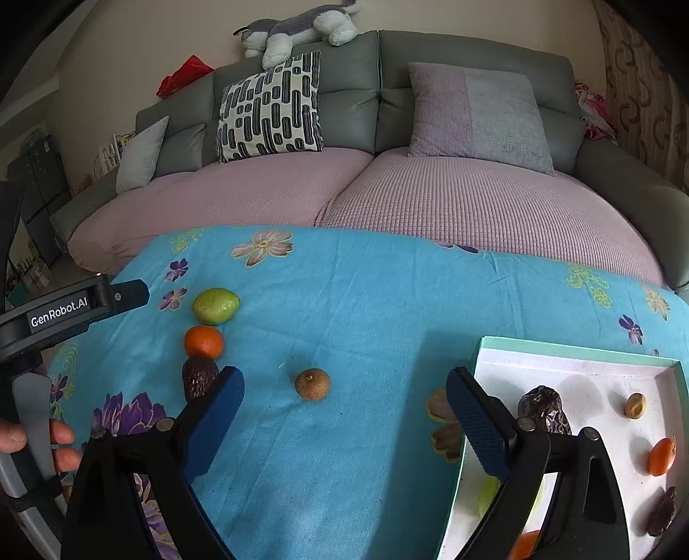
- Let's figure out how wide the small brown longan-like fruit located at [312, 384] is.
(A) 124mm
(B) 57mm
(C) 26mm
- (C) 26mm
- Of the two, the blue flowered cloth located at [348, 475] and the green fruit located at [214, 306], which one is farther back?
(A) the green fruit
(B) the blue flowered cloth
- (A) the green fruit
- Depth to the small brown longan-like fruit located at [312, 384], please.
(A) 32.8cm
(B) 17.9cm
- (B) 17.9cm
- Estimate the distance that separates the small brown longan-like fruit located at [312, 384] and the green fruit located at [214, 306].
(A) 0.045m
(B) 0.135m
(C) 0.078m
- (B) 0.135m
